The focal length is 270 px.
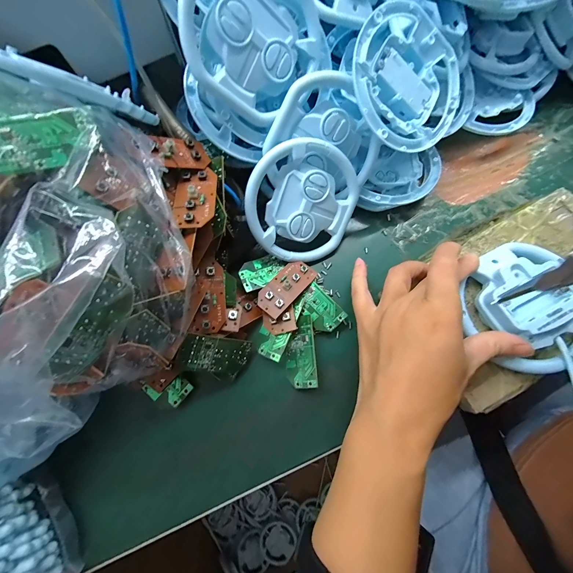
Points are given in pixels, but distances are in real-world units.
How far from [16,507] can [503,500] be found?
41.6cm

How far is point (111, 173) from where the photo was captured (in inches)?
6.89

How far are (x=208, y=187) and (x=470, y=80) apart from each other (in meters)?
0.292

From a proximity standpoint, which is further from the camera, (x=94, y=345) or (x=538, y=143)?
(x=538, y=143)

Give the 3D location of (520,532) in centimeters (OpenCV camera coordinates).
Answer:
(21.1, 22.1, 24.6)

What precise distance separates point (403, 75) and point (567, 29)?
21.6cm

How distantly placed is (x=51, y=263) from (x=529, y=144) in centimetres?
45.8

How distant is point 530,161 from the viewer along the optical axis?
303mm

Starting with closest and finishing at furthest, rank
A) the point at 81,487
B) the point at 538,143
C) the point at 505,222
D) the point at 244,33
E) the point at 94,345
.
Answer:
the point at 94,345, the point at 244,33, the point at 81,487, the point at 505,222, the point at 538,143

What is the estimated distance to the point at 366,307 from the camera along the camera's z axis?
22.1 centimetres

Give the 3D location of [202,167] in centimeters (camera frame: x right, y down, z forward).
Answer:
(-6.6, -9.3, 21.3)

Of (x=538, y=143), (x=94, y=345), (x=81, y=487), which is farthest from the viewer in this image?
(x=538, y=143)

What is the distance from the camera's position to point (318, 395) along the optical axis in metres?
0.234

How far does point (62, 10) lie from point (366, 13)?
0.746 feet

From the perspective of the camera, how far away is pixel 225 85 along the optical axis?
201 millimetres

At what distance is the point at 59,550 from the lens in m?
0.200

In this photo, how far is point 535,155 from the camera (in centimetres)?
30.5

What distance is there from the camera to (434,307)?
0.582 ft

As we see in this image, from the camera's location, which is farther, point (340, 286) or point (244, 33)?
point (340, 286)

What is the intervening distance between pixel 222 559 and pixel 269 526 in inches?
5.36

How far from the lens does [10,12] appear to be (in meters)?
0.177

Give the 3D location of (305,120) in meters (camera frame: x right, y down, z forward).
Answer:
(0.016, -0.136, 0.225)

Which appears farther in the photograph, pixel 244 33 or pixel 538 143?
pixel 538 143
